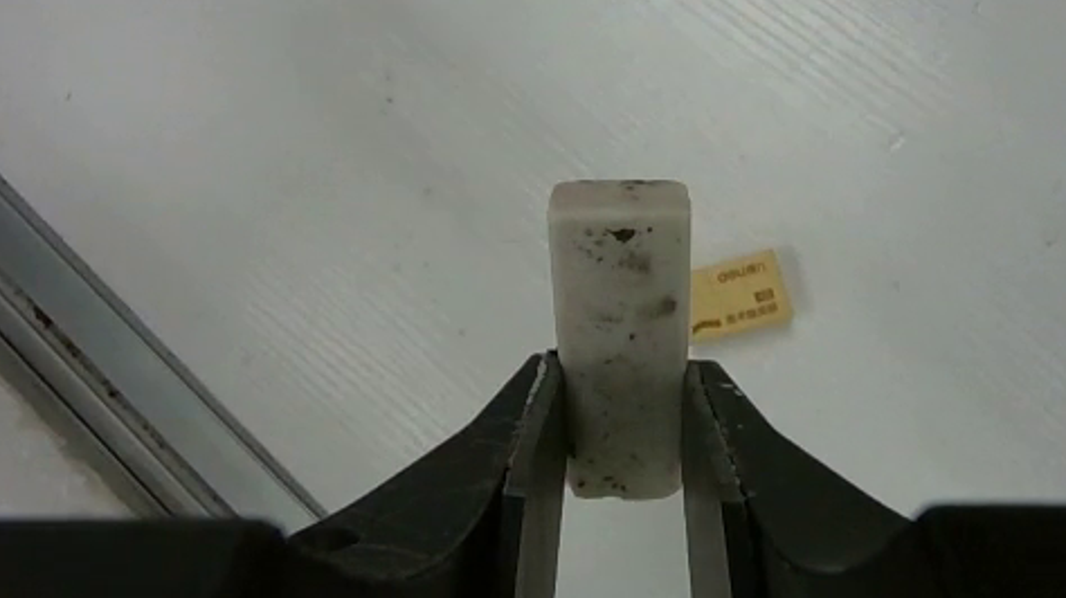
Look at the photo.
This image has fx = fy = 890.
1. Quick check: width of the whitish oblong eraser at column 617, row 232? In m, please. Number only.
0.019
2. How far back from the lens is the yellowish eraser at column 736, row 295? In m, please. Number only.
0.266
